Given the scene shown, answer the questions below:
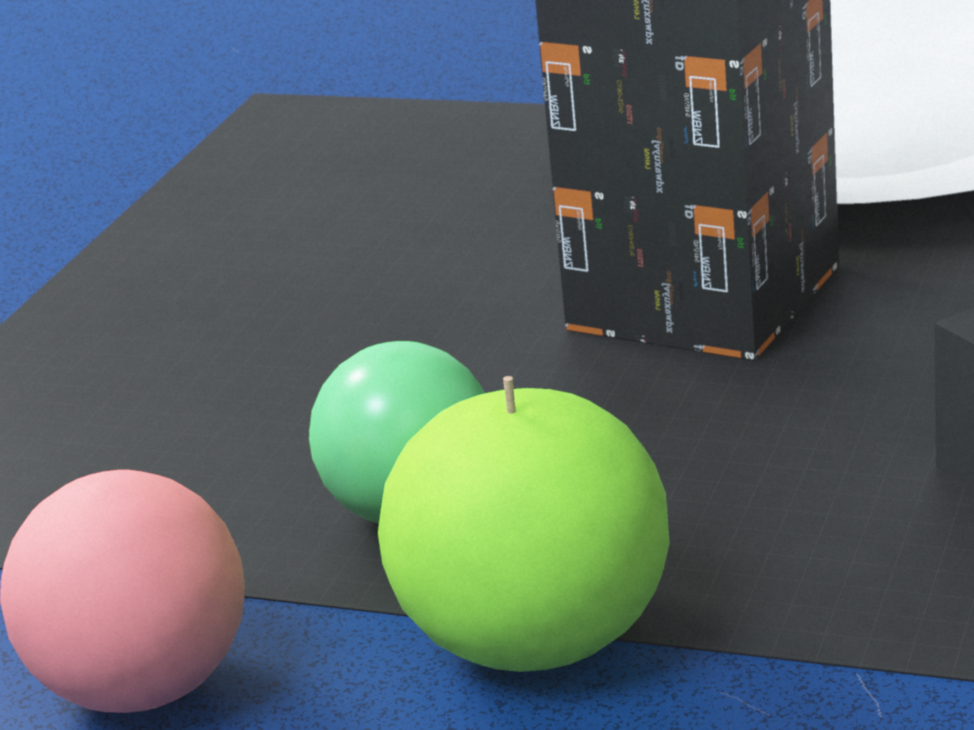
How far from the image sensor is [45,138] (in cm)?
106.1

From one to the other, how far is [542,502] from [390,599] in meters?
0.097

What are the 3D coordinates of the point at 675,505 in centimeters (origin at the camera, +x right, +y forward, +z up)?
(5.8, 73.0, -4.3)

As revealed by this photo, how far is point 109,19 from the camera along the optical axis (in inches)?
47.23

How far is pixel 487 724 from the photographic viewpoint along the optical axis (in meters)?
0.641

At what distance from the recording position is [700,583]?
27.19 inches

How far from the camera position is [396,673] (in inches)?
26.24

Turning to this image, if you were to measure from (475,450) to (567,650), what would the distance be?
5.9 cm

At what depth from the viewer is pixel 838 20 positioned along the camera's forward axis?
41.77 inches

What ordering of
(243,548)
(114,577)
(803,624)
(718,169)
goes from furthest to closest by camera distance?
(718,169)
(243,548)
(803,624)
(114,577)

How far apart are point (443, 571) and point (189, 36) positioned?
59.7cm

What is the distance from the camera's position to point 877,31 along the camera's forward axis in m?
1.051

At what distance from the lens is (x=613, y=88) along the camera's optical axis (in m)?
0.785

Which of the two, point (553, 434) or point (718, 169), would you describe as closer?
point (553, 434)

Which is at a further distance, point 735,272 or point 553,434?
point 735,272

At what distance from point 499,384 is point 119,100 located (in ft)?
1.168

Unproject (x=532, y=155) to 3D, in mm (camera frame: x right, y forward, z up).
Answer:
(19, 987, 87)
